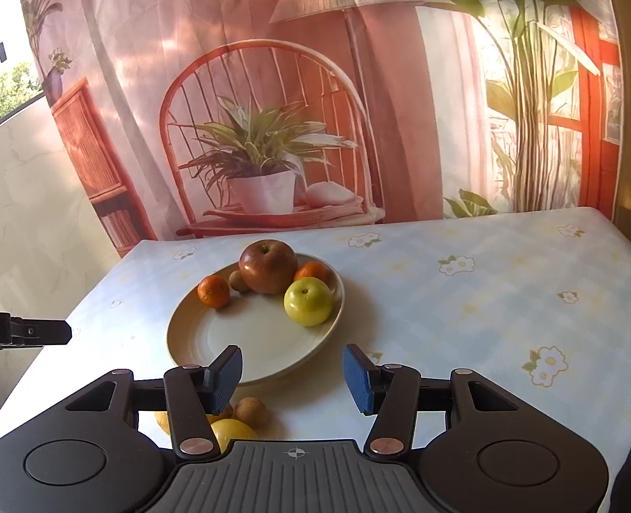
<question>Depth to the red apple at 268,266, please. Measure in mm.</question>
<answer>342 millimetres</answer>
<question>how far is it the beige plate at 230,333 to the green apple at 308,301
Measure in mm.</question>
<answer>103 millimetres</answer>
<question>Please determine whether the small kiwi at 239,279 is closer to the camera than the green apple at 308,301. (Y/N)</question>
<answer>N</answer>
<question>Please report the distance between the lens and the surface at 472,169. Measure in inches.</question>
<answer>19.7 inches</answer>
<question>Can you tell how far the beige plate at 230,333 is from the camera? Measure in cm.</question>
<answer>33.3 centimetres</answer>
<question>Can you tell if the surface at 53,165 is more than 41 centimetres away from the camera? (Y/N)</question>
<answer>Y</answer>
